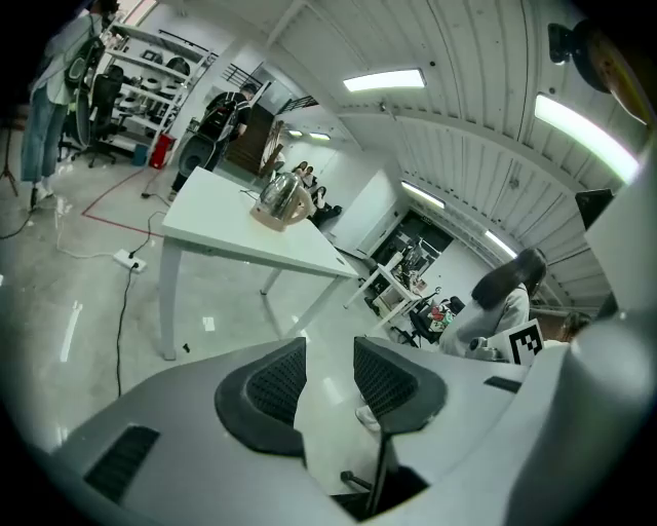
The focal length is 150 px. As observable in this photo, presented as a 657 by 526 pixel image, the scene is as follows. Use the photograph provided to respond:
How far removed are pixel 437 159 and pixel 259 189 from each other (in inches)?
155.16

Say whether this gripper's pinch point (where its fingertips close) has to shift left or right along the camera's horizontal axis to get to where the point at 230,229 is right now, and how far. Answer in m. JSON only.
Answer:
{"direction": "left", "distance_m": 0.279}

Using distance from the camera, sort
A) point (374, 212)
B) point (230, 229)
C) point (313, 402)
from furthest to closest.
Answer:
1. point (374, 212)
2. point (313, 402)
3. point (230, 229)

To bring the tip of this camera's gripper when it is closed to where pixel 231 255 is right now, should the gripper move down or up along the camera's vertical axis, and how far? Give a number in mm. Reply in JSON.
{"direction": "up", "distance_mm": 73}

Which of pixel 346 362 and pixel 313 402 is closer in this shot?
pixel 313 402

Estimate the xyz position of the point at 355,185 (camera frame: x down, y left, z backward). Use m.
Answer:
(-1.947, -0.649, -3.662)

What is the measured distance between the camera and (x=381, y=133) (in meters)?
2.781

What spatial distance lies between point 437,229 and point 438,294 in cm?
213.0

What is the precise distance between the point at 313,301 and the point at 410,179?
3944mm

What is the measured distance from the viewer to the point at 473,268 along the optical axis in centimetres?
367.9

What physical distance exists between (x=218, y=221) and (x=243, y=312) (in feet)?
3.016

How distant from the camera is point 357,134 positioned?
3343 millimetres

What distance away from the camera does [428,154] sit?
236.9cm

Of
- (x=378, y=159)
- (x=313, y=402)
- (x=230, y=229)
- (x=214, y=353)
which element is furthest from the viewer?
(x=378, y=159)

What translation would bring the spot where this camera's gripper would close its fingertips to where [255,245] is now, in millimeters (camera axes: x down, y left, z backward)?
(-102, 215, -295)

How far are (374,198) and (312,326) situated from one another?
362.8 centimetres

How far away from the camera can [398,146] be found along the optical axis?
281.7cm

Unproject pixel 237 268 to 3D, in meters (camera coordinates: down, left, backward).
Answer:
(0.059, 0.883, -1.363)

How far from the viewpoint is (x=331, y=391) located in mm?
999

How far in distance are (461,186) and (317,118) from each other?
171.69 inches

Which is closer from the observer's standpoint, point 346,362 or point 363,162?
point 346,362

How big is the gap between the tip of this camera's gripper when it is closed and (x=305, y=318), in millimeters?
942

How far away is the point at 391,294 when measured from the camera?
2792 mm

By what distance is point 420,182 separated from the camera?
336.6 centimetres

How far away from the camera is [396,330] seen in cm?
275.1

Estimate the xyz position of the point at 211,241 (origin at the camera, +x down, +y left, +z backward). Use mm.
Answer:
(-48, 272, -308)

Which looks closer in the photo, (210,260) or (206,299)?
(206,299)
